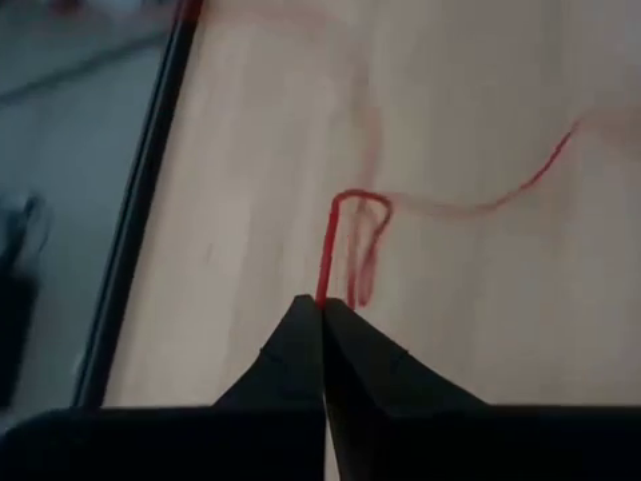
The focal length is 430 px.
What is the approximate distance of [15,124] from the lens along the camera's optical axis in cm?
242.3

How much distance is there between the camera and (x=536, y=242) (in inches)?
9.72

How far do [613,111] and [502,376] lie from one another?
0.513 ft

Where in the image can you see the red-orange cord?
[357, 247]

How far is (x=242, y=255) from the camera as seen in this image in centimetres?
34.1

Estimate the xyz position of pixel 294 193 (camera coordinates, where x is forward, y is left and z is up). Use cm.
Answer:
(33.4, 2.1, 3.7)

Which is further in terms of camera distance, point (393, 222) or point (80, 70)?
point (80, 70)

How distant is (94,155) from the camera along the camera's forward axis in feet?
6.286

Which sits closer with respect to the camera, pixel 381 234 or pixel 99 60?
pixel 381 234

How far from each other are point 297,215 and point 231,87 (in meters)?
0.164

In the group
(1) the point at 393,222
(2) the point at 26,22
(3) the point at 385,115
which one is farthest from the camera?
(2) the point at 26,22

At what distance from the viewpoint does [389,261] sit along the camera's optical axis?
283mm

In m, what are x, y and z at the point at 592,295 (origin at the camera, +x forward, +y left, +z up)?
(0.228, -0.136, -0.028)

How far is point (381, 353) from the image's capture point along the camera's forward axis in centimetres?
7.6

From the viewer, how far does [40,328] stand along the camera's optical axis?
1.744 meters

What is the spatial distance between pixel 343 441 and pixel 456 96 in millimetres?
265

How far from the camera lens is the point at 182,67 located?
0.444 m

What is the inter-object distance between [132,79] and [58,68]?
0.798 meters
